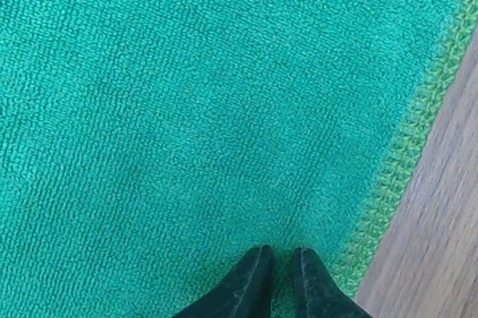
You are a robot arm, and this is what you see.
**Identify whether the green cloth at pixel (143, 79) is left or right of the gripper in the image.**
left

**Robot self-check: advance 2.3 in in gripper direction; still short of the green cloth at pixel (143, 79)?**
No

